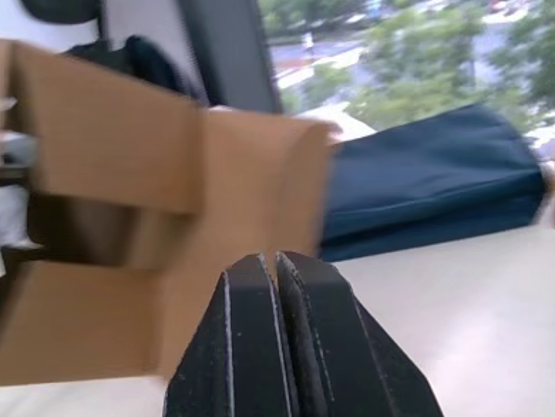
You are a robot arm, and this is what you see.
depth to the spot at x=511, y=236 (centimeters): 46.0
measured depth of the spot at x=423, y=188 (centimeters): 49.0
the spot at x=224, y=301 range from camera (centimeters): 7.5
